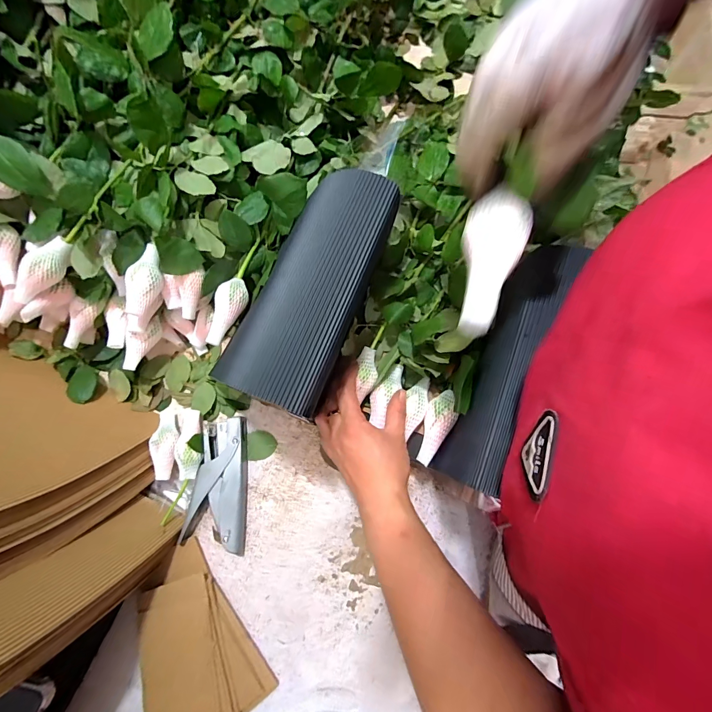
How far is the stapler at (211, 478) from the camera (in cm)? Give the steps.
Endpoints: (242, 416), (218, 541)
Actual span ~ 15.4 cm
Span in the image = sqrt((242 - 218)**2 + (541 - 416)**2) = 127 px
Focal length ~ 360 px
Distance from the camera = focal length * actual span / span in the image = 360 * 15.4 / 127 = 43.7 cm
